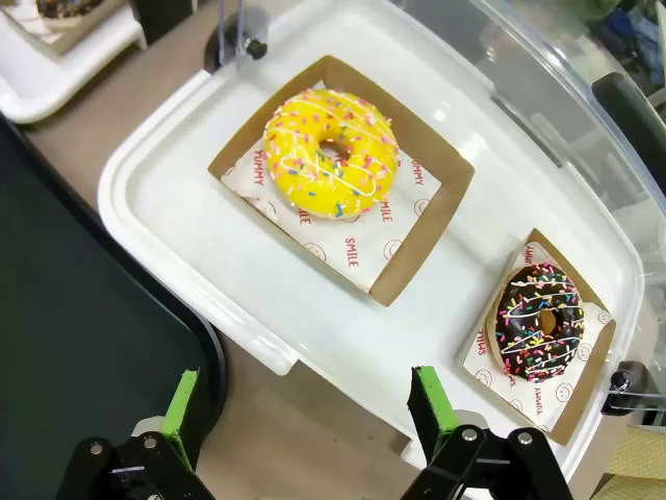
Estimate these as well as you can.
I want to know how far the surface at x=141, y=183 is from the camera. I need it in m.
0.229 m

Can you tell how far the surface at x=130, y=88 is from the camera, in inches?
9.8 in

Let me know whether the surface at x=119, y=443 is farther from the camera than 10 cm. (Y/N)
Y

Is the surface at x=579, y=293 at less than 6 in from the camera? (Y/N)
N

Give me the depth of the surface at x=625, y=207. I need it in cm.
29.2 cm

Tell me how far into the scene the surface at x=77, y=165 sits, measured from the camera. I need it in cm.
23.1 cm

